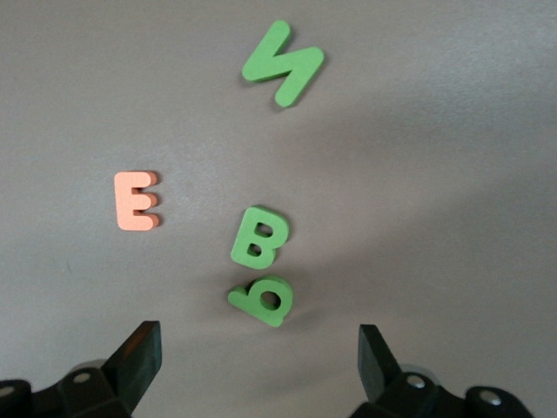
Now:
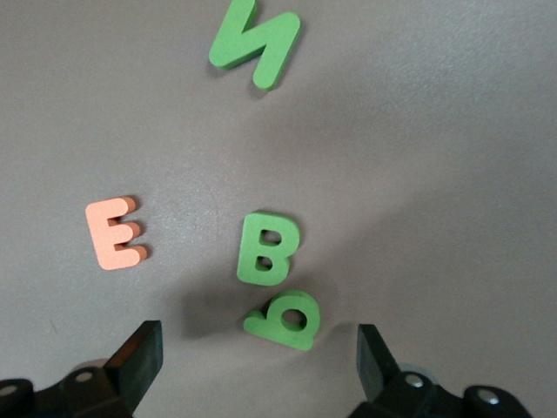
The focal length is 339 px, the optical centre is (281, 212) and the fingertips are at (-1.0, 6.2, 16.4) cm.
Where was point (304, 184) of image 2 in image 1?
[300, 191]
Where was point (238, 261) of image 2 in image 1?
[234, 244]
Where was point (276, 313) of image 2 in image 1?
[256, 292]
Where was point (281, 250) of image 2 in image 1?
[271, 242]
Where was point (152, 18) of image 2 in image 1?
[200, 25]
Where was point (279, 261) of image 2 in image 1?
[267, 251]
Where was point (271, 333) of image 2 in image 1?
[250, 307]
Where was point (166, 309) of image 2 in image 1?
[166, 271]
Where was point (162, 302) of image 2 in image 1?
[163, 265]
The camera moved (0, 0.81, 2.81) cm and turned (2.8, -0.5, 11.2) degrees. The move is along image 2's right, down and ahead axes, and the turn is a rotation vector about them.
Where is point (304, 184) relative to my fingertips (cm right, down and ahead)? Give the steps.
Match in image 1: (300, 191)
Lens distortion: small
Corrected for the turn = (300, 191) rotated by (-2.8, 0.5, -11.2) degrees = (300, 204)
Disparity in y = 204 - 184 = 20 px
Pixels from centre = 204 - 212 = -8 px
Depth = (focal length * move down - pixels from centre * move ahead) / disparity = (339 * 0.81 - (-8) * 2.81) / 20 = (274.59 - (-22.48)) / 20 = 297.07 / 20 = 14.9 cm
Right of the camera = (x - centre x) * depth / focal length = (304 - 281) * 14.9 / 339 = 1.0 cm
Down from the camera = (y - centre y) * depth / focal length = (184 - 212) * 14.9 / 339 = -1.2 cm
Offset = (right, down, depth) - fingertips = (1.0, -1.2, 14.9) - (-1.0, 6.2, 16.4) = (2.0, -7.4, -1.5) cm
Is that point where the fingertips would close? no
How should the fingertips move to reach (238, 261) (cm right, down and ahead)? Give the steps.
Match in image 1: (234, 244)
Lens distortion: small
Corrected for the turn = (234, 244) rotated by (-2.8, 0.5, -11.2) degrees = (245, 269)
Disparity in y = 269 - 261 = 8 px, too small to triangulate
Depth ≈ 15.0 cm
Right of the camera = (x - centre x) * depth / focal length = (238 - 281) * 15.0 / 339 = -1.9 cm
Down from the camera = (y - centre y) * depth / focal length = (261 - 212) * 15.0 / 339 = 2.2 cm
Offset = (right, down, depth) - fingertips = (-1.9, 2.2, 15.0) - (-1.0, 6.2, 16.4) = (-0.9, -4.0, -1.4) cm
Is that point where the fingertips would close? no
